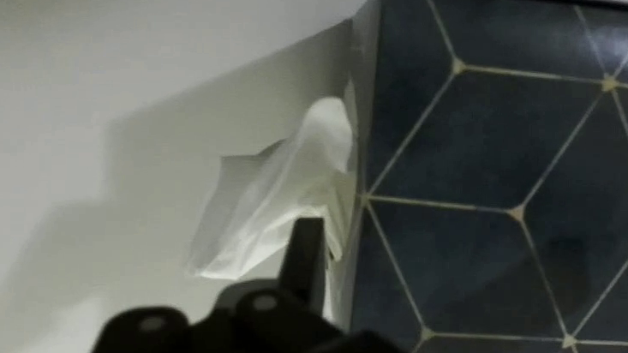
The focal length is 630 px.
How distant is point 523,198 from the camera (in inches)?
6.54

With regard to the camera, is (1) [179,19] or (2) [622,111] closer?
(2) [622,111]

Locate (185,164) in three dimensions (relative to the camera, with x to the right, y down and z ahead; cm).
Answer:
(-5.5, -0.5, 27.6)

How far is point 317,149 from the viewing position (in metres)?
0.171

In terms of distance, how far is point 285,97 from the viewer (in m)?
0.272

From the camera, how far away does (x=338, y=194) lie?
0.181 meters

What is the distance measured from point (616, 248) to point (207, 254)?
0.372ft

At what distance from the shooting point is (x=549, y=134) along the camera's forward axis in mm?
164

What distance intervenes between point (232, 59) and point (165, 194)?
0.212ft

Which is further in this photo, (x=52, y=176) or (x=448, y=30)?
(x=52, y=176)

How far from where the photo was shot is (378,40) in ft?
0.525

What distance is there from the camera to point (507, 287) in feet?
0.558

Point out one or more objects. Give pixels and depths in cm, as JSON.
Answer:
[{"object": "white tissue", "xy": [280, 208], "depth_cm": 17.6}]

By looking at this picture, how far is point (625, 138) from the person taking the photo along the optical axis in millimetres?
165

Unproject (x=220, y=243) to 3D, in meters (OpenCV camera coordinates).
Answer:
(-0.025, 0.018, 0.174)

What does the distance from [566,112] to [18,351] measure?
24.9 centimetres

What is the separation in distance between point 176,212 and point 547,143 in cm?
16.9
